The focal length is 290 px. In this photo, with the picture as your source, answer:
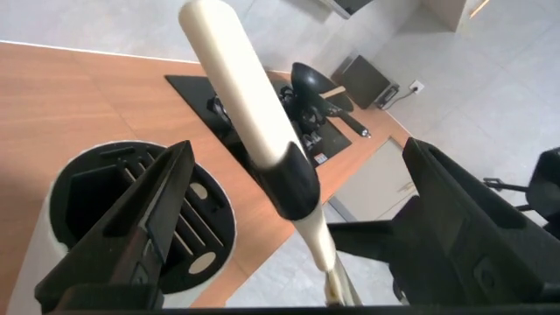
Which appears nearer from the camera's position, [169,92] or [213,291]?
[213,291]

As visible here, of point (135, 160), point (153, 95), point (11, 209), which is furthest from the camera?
point (153, 95)

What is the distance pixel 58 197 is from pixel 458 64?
2342 millimetres

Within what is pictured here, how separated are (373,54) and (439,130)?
29.46 inches

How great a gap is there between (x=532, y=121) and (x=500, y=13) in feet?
2.266

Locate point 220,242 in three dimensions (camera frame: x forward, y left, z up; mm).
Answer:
(238, 49, -68)

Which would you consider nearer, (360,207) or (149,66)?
(149,66)

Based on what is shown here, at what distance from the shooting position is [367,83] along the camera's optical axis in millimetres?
1884

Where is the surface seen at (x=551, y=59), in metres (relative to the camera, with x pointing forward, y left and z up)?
(1.612, -1.568, 0.592)

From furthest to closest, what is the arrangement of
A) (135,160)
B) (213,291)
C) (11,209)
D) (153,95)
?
(153,95) > (213,291) > (11,209) > (135,160)

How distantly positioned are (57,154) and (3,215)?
0.388 ft

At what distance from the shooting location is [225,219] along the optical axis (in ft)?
0.850

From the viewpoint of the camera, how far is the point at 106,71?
2.044 ft

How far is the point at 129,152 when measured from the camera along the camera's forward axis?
24.1 centimetres

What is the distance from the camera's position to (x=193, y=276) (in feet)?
0.673

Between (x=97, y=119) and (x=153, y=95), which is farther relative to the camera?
(x=153, y=95)

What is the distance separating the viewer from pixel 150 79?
2.338ft

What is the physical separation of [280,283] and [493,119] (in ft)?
5.715

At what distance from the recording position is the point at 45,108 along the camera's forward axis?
460 mm

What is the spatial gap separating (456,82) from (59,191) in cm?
232.9

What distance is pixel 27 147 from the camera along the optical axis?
0.397m

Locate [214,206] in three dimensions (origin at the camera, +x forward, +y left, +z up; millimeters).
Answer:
(263, 59, -41)

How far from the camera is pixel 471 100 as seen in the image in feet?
6.344
